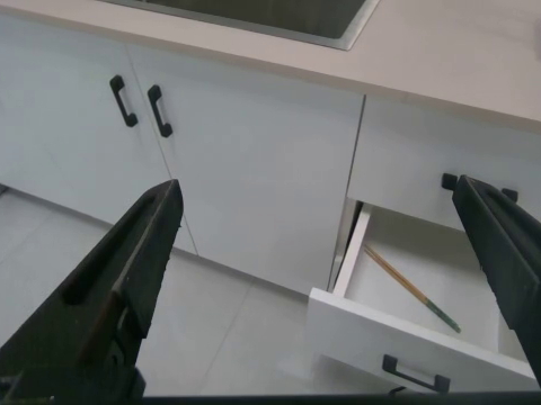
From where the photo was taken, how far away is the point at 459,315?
0.67 meters

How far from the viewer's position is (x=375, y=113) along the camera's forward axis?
48.6 centimetres

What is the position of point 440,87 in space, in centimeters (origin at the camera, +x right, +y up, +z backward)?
(20.8, 14.2, -44.6)

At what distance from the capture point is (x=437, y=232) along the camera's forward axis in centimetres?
78.0

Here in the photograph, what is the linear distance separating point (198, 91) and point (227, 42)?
97 millimetres

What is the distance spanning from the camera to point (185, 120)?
0.65m

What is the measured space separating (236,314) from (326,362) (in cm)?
27.1

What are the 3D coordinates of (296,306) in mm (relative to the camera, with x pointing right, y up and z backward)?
(71, -287, -1017)

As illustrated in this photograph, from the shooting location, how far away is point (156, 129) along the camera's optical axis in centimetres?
69.7

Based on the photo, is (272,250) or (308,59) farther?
(272,250)

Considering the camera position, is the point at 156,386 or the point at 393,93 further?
the point at 156,386

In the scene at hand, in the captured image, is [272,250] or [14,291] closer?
[272,250]

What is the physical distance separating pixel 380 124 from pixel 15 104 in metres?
0.78

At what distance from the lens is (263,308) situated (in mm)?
1020

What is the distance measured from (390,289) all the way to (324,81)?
42.6 cm

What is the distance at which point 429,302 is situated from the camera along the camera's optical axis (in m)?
0.68

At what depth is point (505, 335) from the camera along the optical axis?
0.63 m

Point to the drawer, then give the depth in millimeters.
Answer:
[348,257], 595 millimeters
